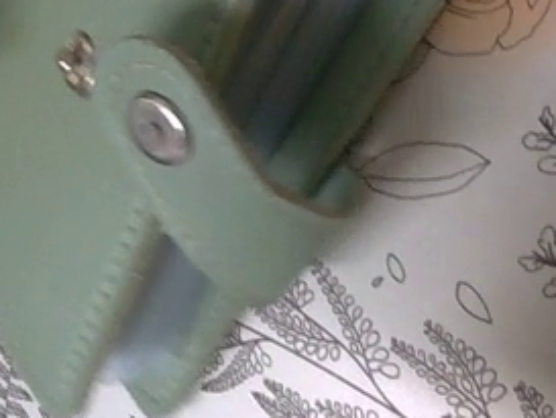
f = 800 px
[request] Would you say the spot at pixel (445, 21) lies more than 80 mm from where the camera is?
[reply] yes
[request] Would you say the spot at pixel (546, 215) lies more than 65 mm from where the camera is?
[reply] yes
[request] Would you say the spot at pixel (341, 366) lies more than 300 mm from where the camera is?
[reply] no
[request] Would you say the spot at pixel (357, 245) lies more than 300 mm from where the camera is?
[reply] no
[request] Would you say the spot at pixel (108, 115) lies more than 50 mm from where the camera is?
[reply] yes
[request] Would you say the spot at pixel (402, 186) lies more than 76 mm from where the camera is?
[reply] yes
